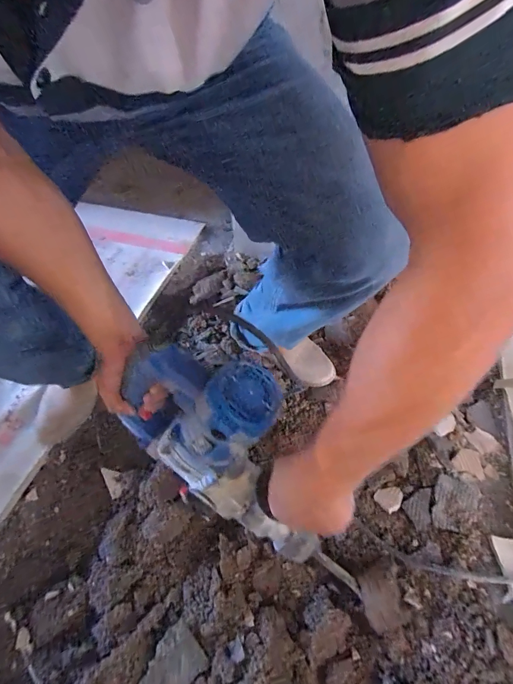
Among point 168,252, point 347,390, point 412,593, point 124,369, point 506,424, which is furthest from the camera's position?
point 168,252

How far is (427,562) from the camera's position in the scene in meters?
0.489

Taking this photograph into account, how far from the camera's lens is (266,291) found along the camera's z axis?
0.522 m

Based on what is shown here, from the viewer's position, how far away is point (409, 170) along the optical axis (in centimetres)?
18.7

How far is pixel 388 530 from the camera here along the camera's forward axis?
518 mm

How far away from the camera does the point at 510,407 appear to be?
621mm

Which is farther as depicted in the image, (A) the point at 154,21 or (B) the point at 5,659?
(B) the point at 5,659

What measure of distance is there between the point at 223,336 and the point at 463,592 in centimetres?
56.1

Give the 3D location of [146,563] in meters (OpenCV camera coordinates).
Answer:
(-0.158, 0.318, 0.497)

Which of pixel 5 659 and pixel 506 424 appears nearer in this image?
pixel 5 659

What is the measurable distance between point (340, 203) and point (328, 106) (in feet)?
0.256

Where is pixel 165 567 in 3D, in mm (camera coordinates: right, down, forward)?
(-131, 324, 498)

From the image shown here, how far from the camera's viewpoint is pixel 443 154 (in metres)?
0.173

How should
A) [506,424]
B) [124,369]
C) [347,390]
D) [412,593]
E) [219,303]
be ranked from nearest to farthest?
[347,390], [124,369], [412,593], [506,424], [219,303]

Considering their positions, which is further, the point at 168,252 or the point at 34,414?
the point at 168,252

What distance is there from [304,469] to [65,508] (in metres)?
0.466

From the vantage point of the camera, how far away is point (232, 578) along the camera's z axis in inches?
19.08

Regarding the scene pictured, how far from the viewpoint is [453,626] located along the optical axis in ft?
1.437

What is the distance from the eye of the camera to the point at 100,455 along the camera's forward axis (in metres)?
0.611

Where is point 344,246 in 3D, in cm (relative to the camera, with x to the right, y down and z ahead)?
(8.8, -9.5, 34.4)

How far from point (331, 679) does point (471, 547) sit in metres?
0.259

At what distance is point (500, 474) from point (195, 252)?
819mm

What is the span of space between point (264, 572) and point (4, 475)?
0.444 metres
